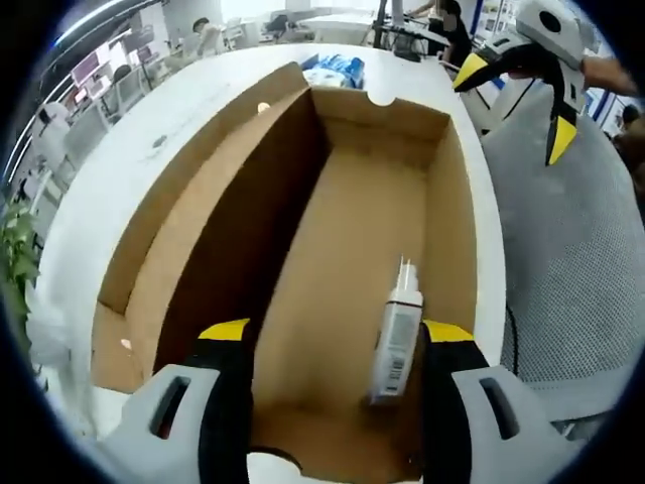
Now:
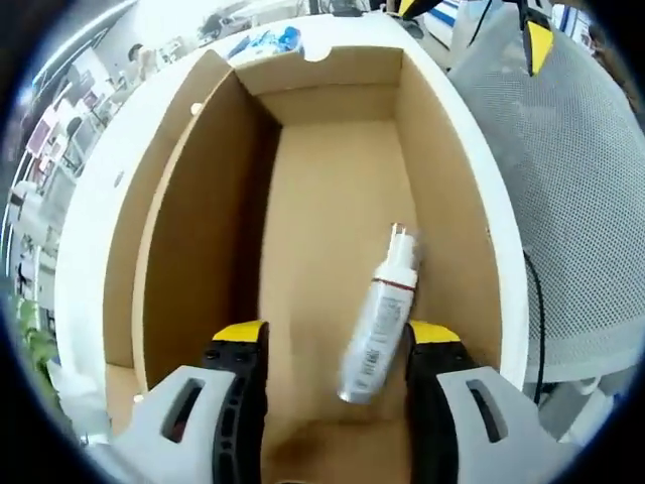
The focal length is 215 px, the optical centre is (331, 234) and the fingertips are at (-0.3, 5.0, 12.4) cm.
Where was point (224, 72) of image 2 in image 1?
[300, 87]
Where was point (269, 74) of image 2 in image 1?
[337, 102]
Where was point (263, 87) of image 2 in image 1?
[328, 111]
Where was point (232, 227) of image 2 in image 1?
[271, 224]
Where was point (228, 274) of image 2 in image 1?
[255, 264]
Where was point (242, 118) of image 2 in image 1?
[302, 131]
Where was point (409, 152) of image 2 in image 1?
[431, 202]
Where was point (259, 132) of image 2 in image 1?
[312, 146]
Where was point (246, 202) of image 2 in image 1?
[284, 205]
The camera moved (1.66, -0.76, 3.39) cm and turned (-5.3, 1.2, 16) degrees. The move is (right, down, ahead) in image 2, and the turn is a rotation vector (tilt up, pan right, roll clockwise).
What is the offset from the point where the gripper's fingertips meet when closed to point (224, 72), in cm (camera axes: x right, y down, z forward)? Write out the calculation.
Match in image 1: (300, 87)
Lens distortion: too large to triangulate
Depth ≈ 14.1 cm
Right of the camera ≈ -10.2 cm
Down from the camera ≈ -15.5 cm
From the fingertips = (right, down, depth) − fingertips = (-10.2, -15.5, 14.1) − (-0.3, 5.0, 12.4) = (-9.9, -20.5, 1.7) cm
Is that point where the fingertips would close? no
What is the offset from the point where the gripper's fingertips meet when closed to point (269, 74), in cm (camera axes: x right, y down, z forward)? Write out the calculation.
Match in image 1: (337, 102)
Lens distortion: too large to triangulate
Depth ≈ 14.7 cm
Right of the camera ≈ -5.5 cm
Down from the camera ≈ -14.4 cm
From the fingertips = (right, down, depth) − fingertips = (-5.5, -14.4, 14.7) − (-0.3, 5.0, 12.4) = (-5.2, -19.4, 2.3) cm
Is that point where the fingertips would close? no
